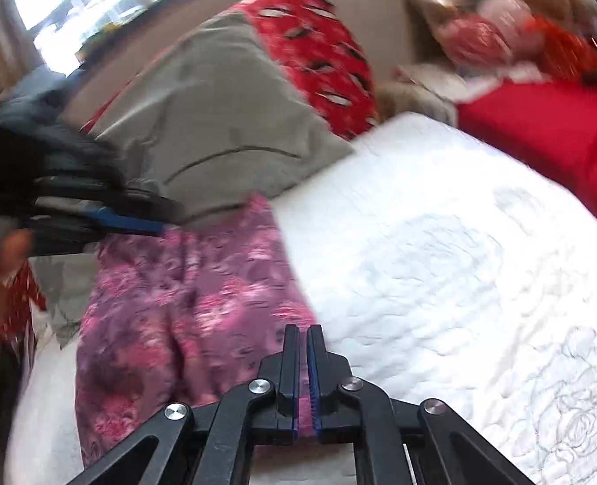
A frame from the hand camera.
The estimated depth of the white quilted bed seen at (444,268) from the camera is 16.6 centimeters.
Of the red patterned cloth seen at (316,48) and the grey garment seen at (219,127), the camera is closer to the grey garment.
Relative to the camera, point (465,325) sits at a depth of 13.1 centimeters.
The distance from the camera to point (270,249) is 23.4 centimeters.
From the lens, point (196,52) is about 27.7 centimeters away.
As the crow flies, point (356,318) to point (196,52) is 36.7 centimeters.
